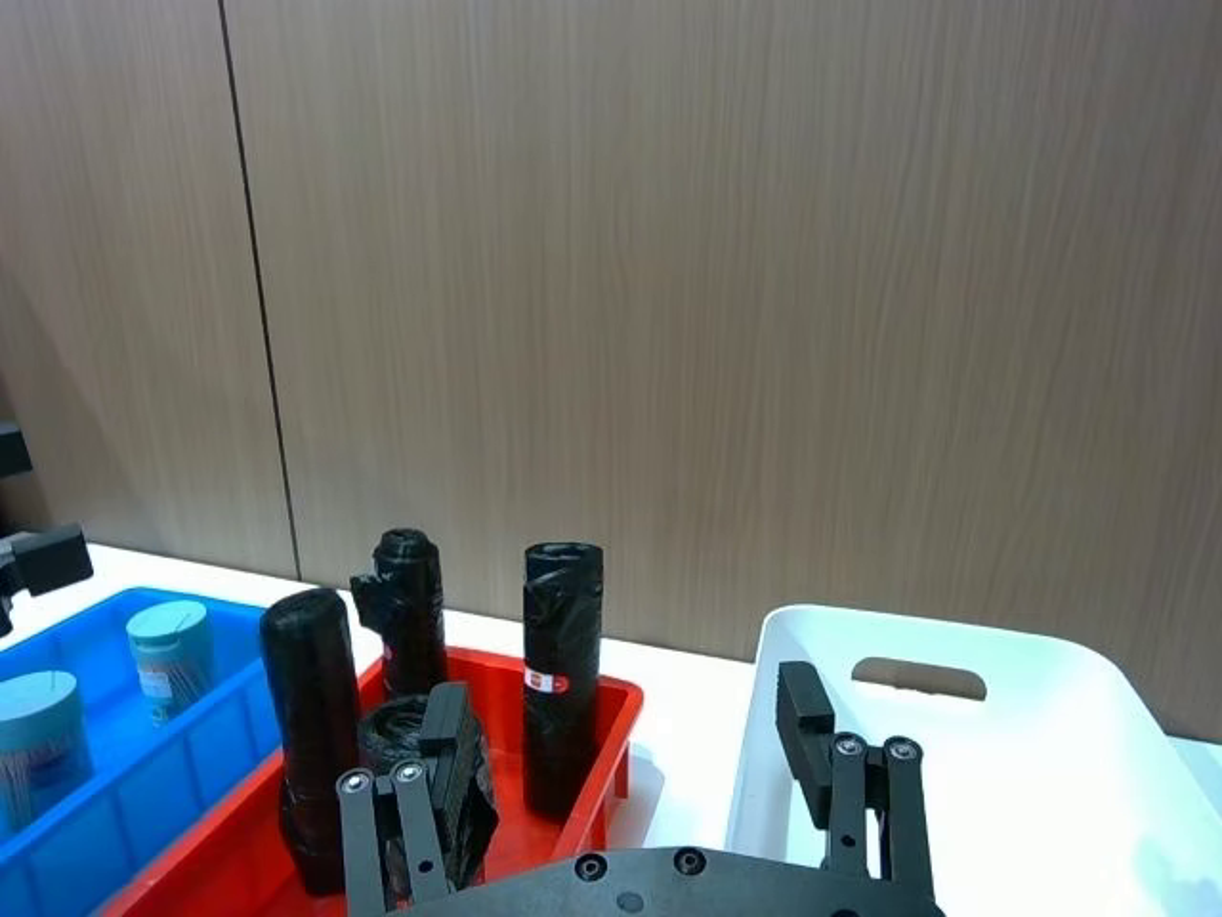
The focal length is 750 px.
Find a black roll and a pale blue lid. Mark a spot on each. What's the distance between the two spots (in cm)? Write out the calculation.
Black roll: at (562, 593), depth ≈ 41.5 cm
Pale blue lid: at (41, 702), depth ≈ 42.0 cm
Offset in the image plane ≈ 30.1 cm
Depth offset = 42.0 - 41.5 = 0.5 cm
Total distance = √(offset in the image plane² + depth offset²) = √(30.1² + 0.5²) = 30.1 cm
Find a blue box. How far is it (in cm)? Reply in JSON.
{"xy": [159, 774], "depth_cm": 41.5}
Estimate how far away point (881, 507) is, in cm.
54.5
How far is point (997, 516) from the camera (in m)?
0.519
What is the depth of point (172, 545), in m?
0.785
